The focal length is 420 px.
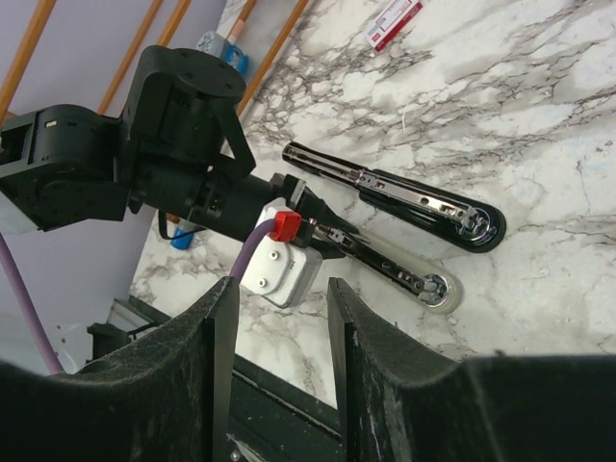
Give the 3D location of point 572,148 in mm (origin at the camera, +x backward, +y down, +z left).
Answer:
(-324, -63, -204)

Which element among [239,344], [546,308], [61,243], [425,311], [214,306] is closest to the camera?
[214,306]

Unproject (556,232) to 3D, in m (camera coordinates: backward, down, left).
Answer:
(-0.314, 0.001, -0.186)

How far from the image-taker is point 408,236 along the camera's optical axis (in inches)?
15.83

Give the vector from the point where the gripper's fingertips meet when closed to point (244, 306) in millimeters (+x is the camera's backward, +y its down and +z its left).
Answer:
(-390, 78, 74)

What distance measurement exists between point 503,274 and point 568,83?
0.165m

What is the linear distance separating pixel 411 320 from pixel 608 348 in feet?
0.476

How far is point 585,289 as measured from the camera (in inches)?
11.47

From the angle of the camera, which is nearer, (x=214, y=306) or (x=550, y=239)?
(x=214, y=306)

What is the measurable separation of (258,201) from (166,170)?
73mm

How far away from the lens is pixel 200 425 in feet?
0.289

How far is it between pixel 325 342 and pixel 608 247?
0.259m

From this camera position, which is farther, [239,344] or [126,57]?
[126,57]

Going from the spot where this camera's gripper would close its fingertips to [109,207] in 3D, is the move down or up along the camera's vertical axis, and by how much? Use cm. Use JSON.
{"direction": "up", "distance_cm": 3.7}

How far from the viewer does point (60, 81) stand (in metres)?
0.703

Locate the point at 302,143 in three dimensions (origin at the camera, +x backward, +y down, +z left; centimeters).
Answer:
(-55.6, -11.5, 0.7)

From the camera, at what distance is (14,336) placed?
0.431m

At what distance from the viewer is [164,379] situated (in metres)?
0.067

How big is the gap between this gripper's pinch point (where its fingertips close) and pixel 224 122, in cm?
17.4

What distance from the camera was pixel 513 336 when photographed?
31.4 centimetres

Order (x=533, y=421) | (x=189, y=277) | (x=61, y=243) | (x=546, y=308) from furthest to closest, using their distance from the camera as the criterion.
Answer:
1. (x=61, y=243)
2. (x=189, y=277)
3. (x=546, y=308)
4. (x=533, y=421)

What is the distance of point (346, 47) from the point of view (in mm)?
551

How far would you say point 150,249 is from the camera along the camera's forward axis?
2.557 feet

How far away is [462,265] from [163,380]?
33.0 centimetres

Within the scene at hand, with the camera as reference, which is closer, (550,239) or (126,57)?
(550,239)

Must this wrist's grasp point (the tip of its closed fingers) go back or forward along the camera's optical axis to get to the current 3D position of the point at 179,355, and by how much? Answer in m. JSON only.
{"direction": "back", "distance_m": 0.070}

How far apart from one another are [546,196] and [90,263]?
2.484ft
